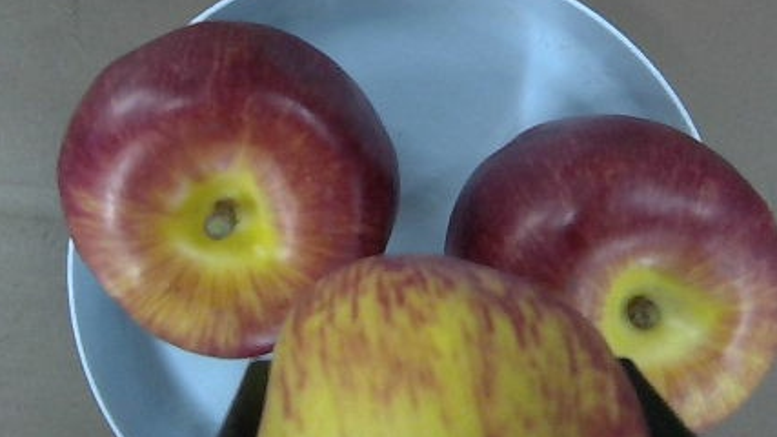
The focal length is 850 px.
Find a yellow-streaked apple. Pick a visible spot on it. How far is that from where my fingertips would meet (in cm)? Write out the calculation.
Where the fingertips would meet: pixel (438, 399), depth ≈ 16.0 cm
Yellow-streaked apple: pixel (230, 162), depth ≈ 17.7 cm
Forward = object depth - fingertip depth = 17.7 - 16.0 = 1.7 cm
Right of the fingertips ≈ -4.2 cm
Down from the fingertips ≈ -4.3 cm
Straight-line distance = √(forward² + right² + down²) = √(1.7² + (-4.2)² + (-4.3)²) = 6.2 cm
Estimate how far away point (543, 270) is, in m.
0.182
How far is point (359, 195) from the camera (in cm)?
18.1
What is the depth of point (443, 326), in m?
0.122
